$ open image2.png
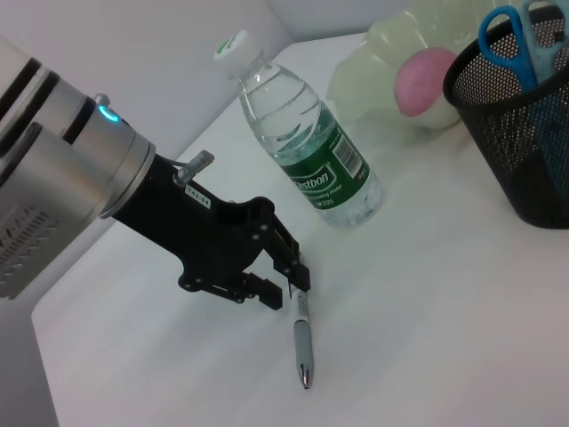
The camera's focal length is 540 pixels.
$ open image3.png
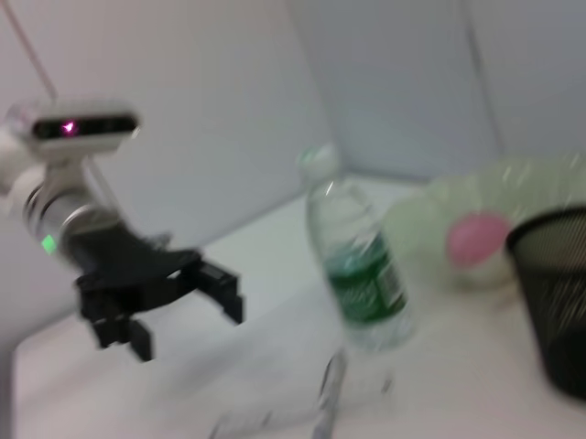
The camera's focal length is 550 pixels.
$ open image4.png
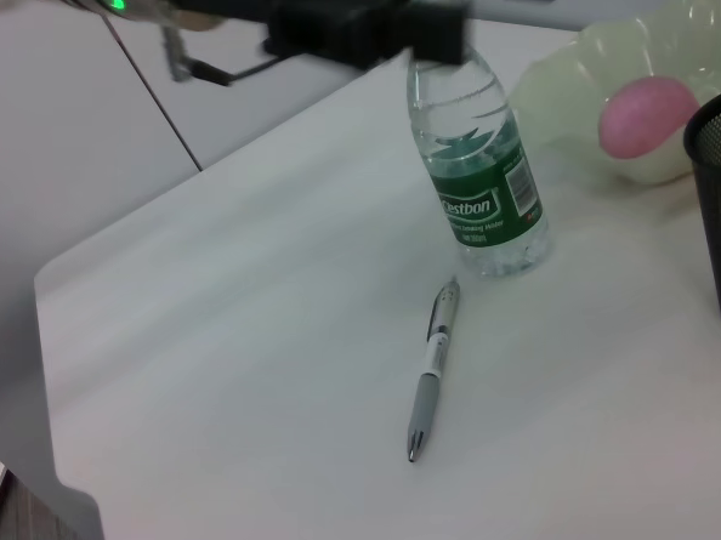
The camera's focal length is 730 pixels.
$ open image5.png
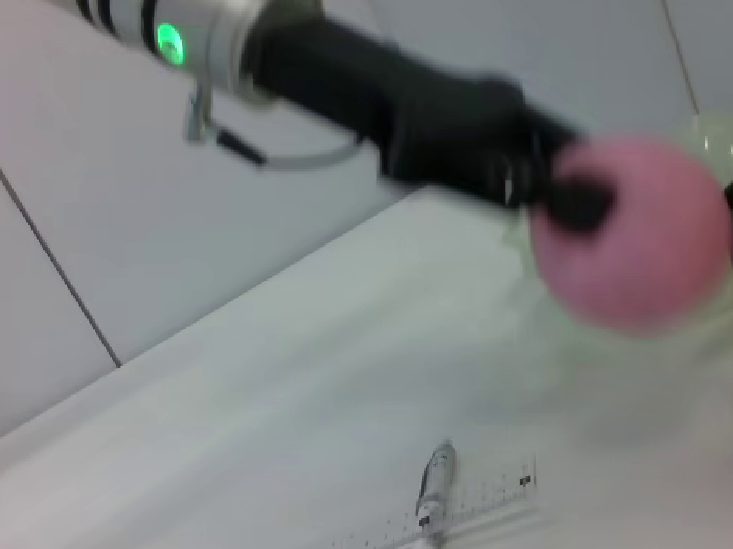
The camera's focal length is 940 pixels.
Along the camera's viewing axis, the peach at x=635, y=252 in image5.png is 33 centimeters out.
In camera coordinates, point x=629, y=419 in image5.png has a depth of 44 centimeters.
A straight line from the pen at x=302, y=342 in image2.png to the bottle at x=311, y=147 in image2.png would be 14 centimeters long.
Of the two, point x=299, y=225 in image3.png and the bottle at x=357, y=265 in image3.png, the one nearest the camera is the bottle at x=357, y=265 in image3.png.
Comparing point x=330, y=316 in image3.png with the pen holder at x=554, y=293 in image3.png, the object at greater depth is point x=330, y=316 in image3.png.
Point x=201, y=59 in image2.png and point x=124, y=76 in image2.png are 13 centimeters apart.
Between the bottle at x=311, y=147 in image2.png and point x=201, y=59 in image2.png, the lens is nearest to the bottle at x=311, y=147 in image2.png.
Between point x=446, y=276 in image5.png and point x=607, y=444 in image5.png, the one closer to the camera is point x=607, y=444 in image5.png.
